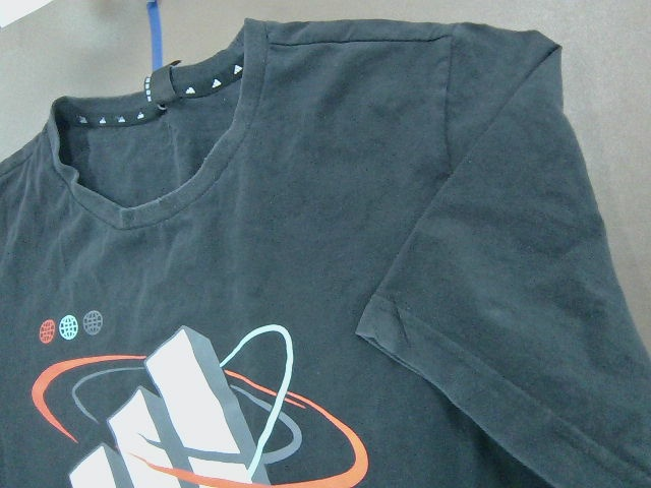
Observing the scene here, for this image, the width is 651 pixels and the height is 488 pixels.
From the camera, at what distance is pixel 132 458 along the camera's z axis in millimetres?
308

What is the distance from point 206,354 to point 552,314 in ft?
0.665

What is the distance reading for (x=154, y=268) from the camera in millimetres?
325

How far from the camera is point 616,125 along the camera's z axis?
24.0cm

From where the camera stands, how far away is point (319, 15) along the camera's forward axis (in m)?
0.321

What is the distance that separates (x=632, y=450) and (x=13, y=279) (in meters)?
0.419

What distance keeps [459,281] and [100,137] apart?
0.297m

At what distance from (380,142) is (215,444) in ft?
0.686

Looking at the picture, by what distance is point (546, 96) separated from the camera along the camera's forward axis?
0.243m

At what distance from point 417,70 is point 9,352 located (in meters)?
0.362

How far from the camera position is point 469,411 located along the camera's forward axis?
8.75 inches

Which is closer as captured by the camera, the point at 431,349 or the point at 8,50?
the point at 431,349

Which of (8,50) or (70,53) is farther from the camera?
(8,50)

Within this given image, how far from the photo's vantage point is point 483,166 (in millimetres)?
249

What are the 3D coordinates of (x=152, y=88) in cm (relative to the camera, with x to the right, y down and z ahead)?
(-12.4, -10.9, 33.3)

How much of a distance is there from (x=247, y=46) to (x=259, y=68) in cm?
1.8

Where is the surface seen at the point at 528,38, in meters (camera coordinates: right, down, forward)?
(0.109, -0.111, 0.254)

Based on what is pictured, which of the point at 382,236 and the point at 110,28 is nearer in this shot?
the point at 382,236

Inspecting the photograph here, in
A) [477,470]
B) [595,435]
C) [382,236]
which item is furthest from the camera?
[382,236]

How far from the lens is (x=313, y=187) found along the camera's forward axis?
0.293 metres

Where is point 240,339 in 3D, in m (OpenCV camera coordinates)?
(-0.054, 0.060, 0.293)

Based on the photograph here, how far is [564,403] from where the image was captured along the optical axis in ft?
0.649

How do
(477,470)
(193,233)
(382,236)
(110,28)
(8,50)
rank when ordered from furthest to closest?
(8,50)
(110,28)
(193,233)
(382,236)
(477,470)
